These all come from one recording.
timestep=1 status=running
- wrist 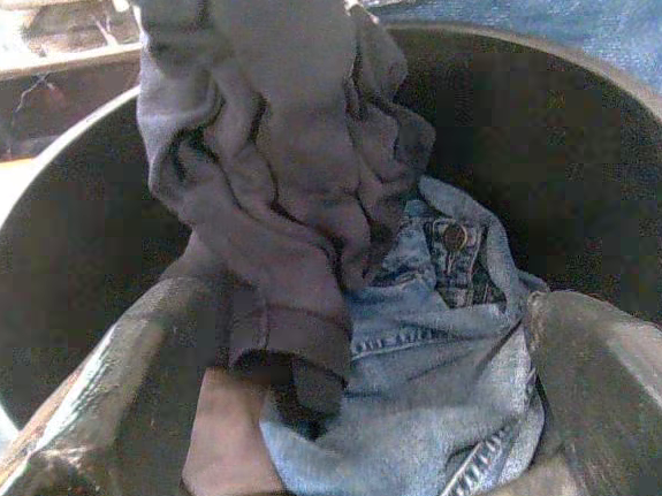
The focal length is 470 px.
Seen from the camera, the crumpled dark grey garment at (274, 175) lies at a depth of 10.4 inches.
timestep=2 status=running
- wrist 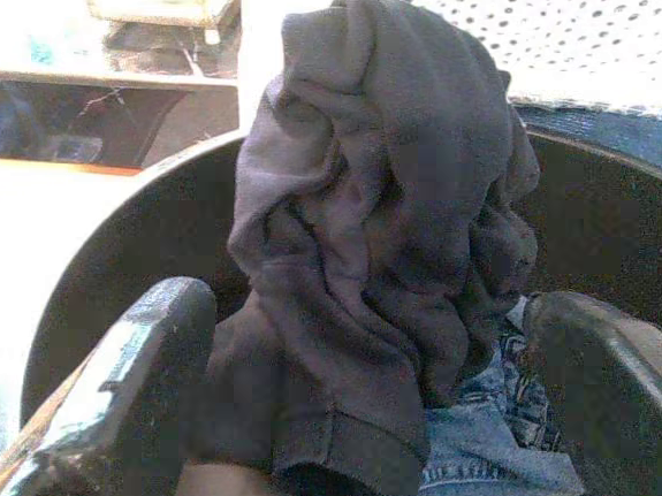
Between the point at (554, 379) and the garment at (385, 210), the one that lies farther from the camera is the garment at (385, 210).
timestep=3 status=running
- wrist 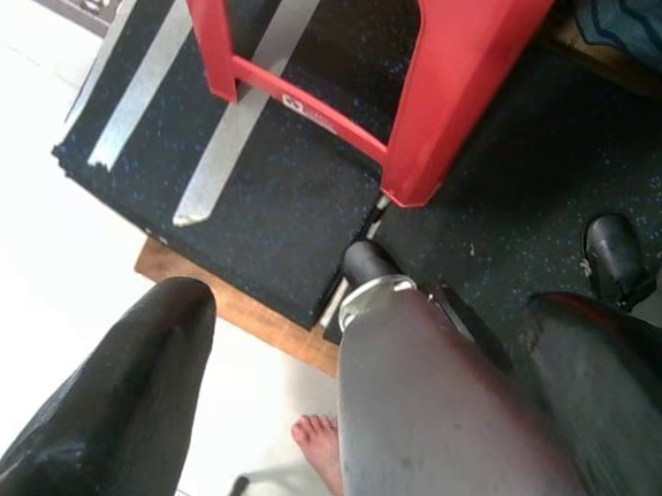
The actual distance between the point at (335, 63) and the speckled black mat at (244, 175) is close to 7.6 inches.
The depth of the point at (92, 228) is 30.1 inches.
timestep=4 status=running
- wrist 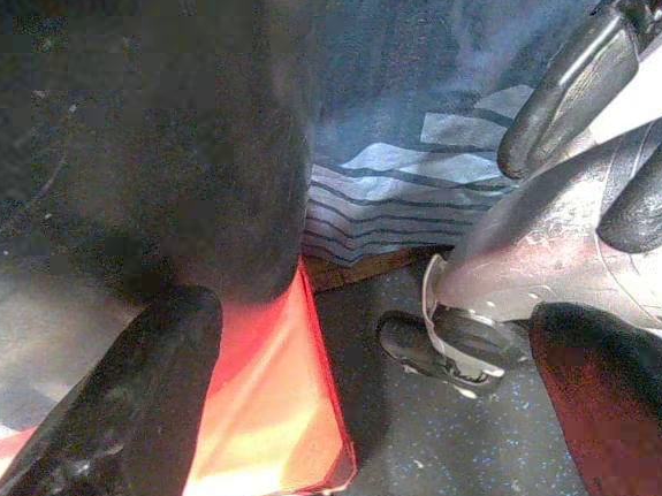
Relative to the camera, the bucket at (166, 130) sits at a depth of 2.8 inches.
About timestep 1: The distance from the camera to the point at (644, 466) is 2.5 inches.
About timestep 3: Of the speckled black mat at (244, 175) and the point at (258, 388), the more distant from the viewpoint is the point at (258, 388).
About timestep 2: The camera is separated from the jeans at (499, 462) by 10.4 inches.
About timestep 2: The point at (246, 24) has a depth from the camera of 11.0 inches.
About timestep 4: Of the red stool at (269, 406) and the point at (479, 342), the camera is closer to the red stool at (269, 406).
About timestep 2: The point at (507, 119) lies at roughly 7.7 inches from the camera.
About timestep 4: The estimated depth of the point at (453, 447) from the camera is 25.3 inches.
